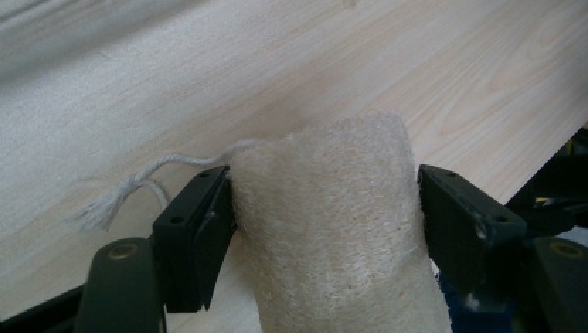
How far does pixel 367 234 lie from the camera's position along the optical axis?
73 mm

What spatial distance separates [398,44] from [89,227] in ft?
0.50

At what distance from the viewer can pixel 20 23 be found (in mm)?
94

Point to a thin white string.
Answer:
[135, 186]

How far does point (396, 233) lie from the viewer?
2.98 inches

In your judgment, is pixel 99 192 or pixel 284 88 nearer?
pixel 99 192

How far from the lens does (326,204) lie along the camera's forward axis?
7.2 cm

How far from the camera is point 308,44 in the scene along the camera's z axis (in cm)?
13.1

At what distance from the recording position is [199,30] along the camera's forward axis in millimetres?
113

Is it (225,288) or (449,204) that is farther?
(225,288)

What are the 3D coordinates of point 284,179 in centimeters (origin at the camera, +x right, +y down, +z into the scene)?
(-0.2, 0.3, 7.6)

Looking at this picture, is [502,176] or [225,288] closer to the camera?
[225,288]

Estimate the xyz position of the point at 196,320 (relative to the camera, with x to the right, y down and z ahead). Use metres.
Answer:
(-0.041, 0.065, 0.128)

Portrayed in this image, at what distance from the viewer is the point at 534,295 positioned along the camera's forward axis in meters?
0.06

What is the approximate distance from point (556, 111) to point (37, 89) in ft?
0.91

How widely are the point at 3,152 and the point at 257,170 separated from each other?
83 millimetres

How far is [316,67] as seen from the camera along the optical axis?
13.4cm

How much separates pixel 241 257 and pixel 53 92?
9.0 cm
